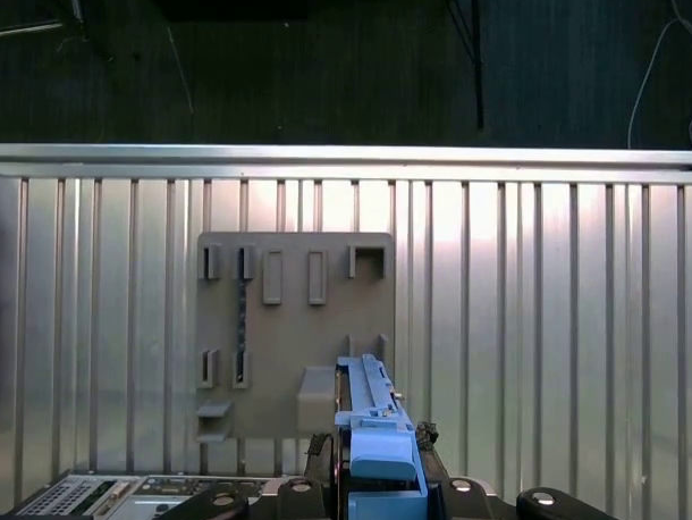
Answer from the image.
pixel (360, 410) observed depth: 15.0 centimeters
pixel (650, 211) depth from viewpoint: 48.7 centimeters
closest between pixel (606, 111) and pixel (588, 187): Pixel (588, 187)
pixel (612, 221) z distance from camera: 48.6 centimeters
dist pixel (551, 450) to pixel (650, 211): 28.0 centimeters
